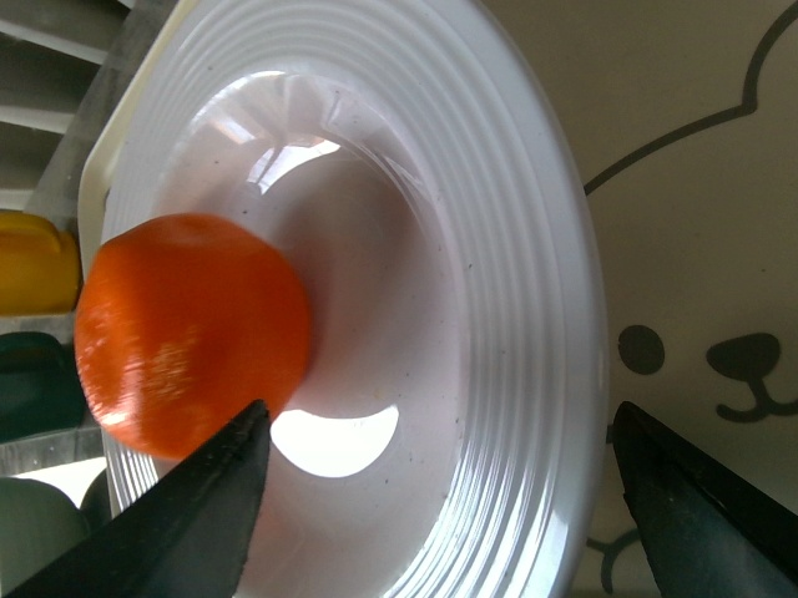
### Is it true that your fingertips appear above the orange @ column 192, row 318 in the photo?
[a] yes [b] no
[b] no

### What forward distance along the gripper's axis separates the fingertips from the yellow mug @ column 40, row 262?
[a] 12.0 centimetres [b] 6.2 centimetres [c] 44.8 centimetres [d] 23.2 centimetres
[d] 23.2 centimetres

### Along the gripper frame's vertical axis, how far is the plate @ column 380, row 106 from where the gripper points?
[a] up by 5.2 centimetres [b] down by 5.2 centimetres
[a] up by 5.2 centimetres

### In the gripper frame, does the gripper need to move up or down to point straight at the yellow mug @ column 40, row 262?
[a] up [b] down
[b] down

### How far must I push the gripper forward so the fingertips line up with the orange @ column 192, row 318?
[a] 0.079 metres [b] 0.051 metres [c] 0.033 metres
[c] 0.033 metres

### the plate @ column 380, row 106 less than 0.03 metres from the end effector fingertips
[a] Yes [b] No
[b] No

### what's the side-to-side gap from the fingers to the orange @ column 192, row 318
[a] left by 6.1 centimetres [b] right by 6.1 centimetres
[a] left by 6.1 centimetres

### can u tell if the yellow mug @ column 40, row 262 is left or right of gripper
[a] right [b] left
[b] left

